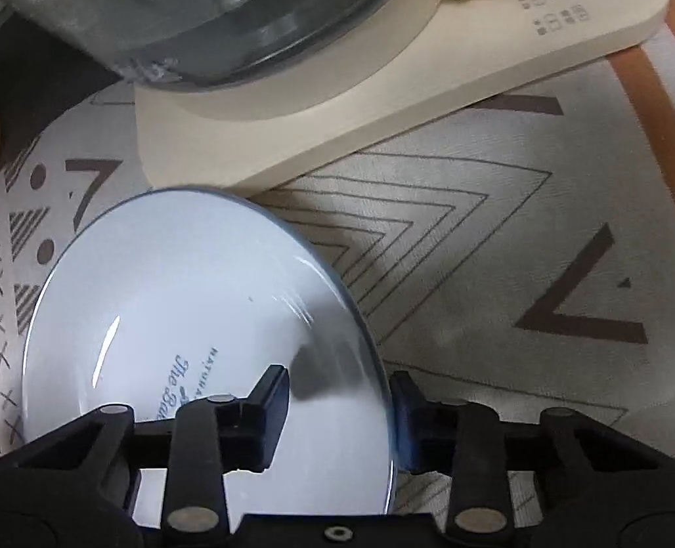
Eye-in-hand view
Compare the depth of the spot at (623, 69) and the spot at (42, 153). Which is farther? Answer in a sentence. Between the spot at (623, 69) and the spot at (42, 153), the object deeper in the scene is the spot at (42, 153).
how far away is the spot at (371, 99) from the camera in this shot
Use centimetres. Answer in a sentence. Seen from the camera, the spot at (371, 99) lies at a depth of 15.3cm.
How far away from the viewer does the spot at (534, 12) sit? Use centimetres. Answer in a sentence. From where the picture was taken, the spot at (534, 12) is about 13.6cm away.
